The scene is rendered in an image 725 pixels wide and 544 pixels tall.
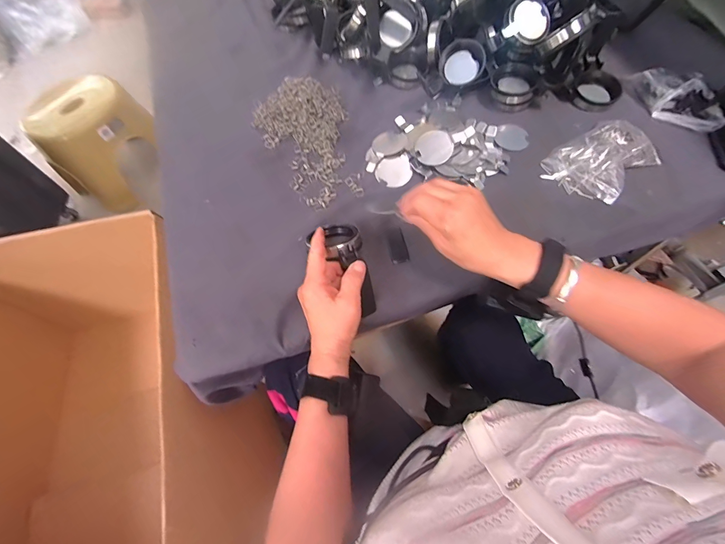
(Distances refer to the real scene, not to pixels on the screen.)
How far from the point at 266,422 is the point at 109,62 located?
192.5 cm

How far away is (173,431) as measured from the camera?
481mm

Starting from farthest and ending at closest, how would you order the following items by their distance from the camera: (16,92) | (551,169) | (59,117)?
(16,92) > (59,117) > (551,169)

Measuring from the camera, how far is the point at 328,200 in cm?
49.3

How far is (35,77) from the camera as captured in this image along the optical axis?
4.761 ft

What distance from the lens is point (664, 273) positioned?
0.904 m

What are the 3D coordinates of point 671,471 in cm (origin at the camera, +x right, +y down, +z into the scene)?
(19.2, 12.4, 20.9)

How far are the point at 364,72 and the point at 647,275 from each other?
90.6cm

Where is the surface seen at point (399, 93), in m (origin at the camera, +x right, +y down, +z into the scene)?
(0.064, -0.311, 0.586)

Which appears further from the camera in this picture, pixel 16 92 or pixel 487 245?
pixel 16 92

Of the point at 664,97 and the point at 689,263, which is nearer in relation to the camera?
the point at 664,97

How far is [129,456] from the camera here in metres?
0.901

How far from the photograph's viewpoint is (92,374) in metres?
0.885

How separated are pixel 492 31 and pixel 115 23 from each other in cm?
199.4

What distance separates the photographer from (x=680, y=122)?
20.07 inches

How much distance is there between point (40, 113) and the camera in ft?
3.077

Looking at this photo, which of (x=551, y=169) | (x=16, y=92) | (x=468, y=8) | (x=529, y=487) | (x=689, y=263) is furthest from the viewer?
(x=16, y=92)

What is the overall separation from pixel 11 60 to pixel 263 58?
1709 millimetres

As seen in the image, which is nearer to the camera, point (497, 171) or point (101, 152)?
point (497, 171)

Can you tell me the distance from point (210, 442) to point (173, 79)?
648mm

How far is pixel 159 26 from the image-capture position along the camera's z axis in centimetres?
69.4

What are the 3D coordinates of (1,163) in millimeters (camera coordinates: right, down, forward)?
(-945, -284, 878)

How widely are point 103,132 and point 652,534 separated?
130.4 cm
